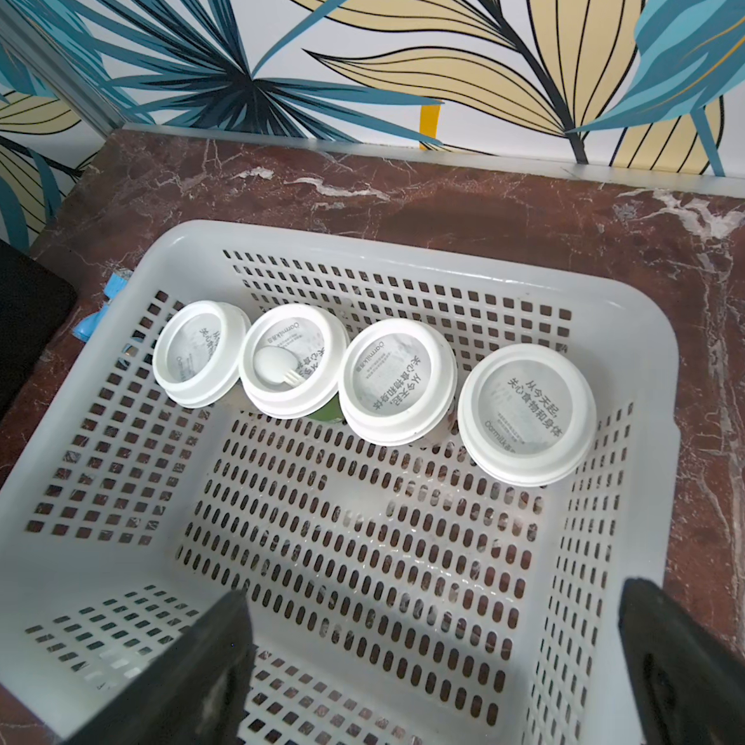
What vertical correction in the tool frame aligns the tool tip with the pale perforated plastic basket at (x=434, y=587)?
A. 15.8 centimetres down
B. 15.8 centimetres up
A. 15.8 centimetres down
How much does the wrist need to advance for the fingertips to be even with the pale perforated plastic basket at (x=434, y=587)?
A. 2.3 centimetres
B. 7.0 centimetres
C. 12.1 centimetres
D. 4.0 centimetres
C. 12.1 centimetres
